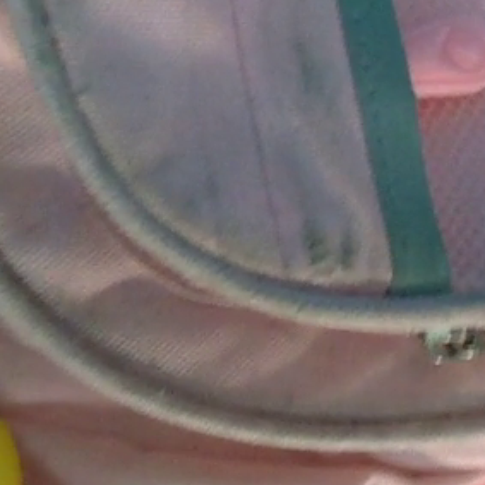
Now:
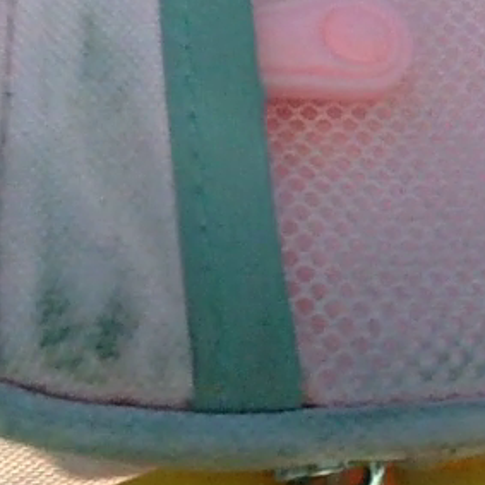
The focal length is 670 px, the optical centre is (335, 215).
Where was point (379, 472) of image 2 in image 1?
on the gripper
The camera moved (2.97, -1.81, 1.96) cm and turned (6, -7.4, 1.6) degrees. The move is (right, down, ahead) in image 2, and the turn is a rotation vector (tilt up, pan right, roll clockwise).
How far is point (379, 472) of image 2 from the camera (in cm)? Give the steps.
Same point in image 1: it moves with the camera, so can't triangulate
Depth by eye ≈ 7.0 cm
